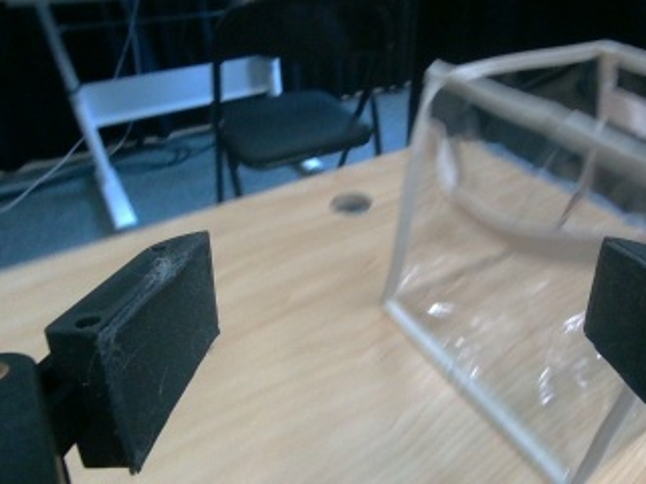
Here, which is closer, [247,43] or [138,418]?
[138,418]

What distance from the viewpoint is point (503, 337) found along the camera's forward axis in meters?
0.356

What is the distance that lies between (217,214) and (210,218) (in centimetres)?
1.0

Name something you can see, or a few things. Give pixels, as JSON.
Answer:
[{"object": "pouch", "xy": [580, 202]}]

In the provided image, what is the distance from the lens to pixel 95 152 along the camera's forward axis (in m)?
1.723

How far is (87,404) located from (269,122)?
119.0 centimetres

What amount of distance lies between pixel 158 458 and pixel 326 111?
1093 millimetres

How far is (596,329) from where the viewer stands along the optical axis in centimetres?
9.1

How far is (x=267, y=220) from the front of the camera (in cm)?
51.7

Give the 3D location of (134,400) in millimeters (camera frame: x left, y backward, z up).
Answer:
(29, -70, -25)

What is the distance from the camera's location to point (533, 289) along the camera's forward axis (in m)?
0.400

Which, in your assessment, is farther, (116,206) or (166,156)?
(166,156)

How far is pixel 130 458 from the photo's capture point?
0.070 m

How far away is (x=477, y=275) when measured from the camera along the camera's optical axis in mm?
421

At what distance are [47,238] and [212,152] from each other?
774 mm

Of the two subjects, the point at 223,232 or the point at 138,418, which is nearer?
the point at 138,418

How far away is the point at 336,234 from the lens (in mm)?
485

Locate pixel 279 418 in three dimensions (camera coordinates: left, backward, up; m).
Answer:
(0.030, -0.314, -0.125)
